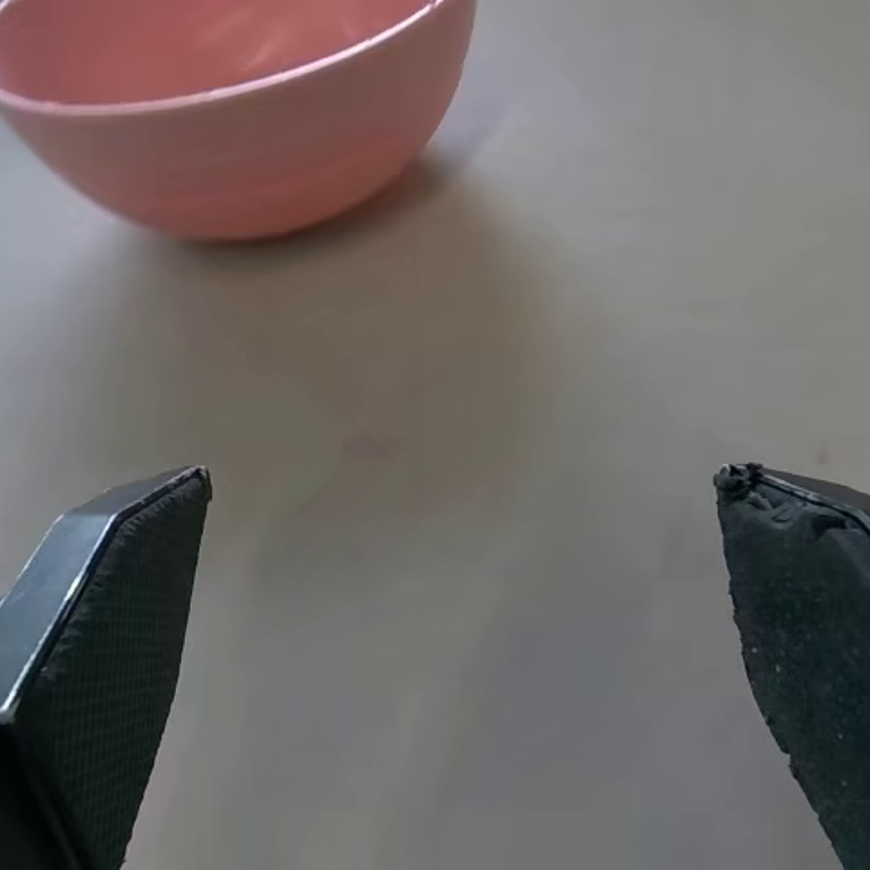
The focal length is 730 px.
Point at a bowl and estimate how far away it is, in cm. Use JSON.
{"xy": [220, 109], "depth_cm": 14.0}
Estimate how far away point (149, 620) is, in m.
0.077
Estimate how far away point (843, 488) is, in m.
0.085
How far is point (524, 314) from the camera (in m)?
0.167
